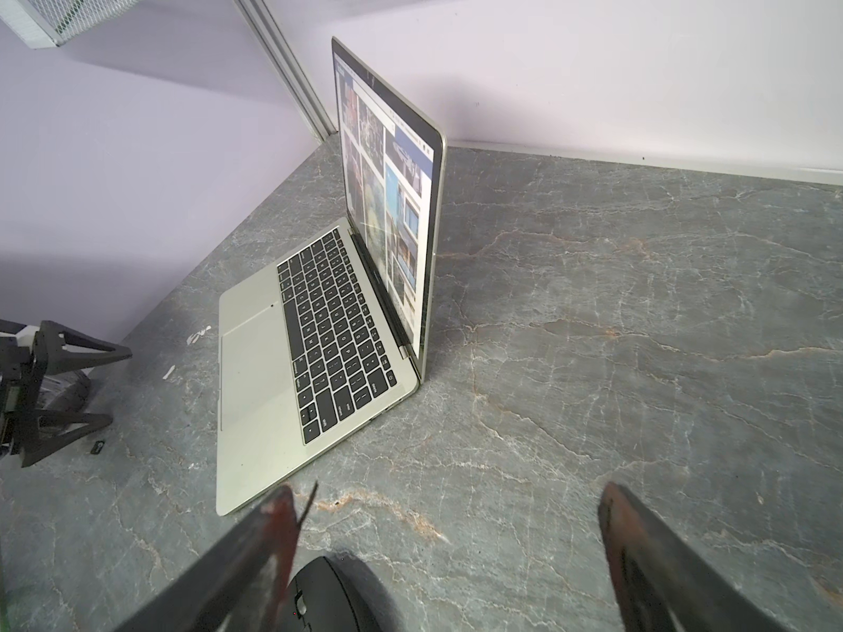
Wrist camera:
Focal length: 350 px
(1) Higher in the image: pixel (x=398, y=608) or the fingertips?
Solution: the fingertips
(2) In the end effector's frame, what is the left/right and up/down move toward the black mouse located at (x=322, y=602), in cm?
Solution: 8.5 cm left, then 18.7 cm down
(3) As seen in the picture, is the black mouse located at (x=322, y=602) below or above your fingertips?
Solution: below
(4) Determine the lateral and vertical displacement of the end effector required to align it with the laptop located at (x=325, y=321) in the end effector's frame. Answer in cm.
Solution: 14.6 cm left, then 11.3 cm down
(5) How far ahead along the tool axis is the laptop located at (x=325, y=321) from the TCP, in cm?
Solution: about 30.5 cm
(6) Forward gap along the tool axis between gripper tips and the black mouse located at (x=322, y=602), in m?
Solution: about 0.068 m
